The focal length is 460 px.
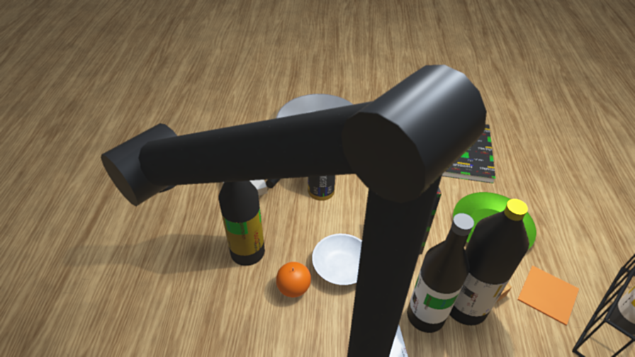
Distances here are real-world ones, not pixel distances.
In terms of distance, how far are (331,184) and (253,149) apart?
0.720 m

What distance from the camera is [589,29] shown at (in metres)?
1.708

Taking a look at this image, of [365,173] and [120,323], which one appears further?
[120,323]

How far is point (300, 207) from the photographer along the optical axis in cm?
109.2

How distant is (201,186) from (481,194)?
27.02 inches

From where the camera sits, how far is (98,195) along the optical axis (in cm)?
110.7

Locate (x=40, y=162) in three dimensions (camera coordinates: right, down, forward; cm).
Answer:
(-71.7, -4.1, 118.2)

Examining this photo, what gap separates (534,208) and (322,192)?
0.515 m

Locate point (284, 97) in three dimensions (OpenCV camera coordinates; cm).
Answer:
(-10.0, -24.7, 139.0)

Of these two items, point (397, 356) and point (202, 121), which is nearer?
point (397, 356)

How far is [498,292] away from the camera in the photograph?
809 millimetres

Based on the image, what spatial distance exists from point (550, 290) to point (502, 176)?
32.9cm

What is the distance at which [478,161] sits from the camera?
118.5 centimetres

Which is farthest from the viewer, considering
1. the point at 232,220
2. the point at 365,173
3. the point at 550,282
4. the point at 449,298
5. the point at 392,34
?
the point at 392,34

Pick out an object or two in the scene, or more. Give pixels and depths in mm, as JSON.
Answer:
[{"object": "bowl", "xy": [338, 258], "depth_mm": 990}, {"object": "bottle", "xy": [242, 222], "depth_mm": 869}]

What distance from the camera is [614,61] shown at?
1.556m

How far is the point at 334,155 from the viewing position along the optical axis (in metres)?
0.317

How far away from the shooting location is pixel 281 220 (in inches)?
41.90
